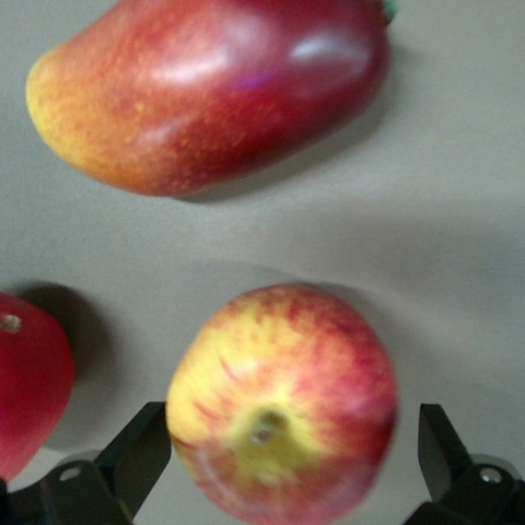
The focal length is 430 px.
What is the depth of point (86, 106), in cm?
12.5
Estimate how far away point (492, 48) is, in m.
0.159
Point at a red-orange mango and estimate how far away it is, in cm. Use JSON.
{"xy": [208, 89], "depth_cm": 11.8}
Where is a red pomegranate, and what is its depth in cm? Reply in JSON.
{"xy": [12, 382], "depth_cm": 14.1}
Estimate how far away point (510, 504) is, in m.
0.096
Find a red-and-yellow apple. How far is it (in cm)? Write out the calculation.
Pixel: (284, 415)
Opposite edges: (189, 350), (381, 463)
Apparent size = √((381 − 189)² + (463 − 350)²) = 223 px
Actual size ≈ 6.4 cm
Distance = focal length × actual size / apparent size = 430 × 6.4 / 223 = 12.3 cm
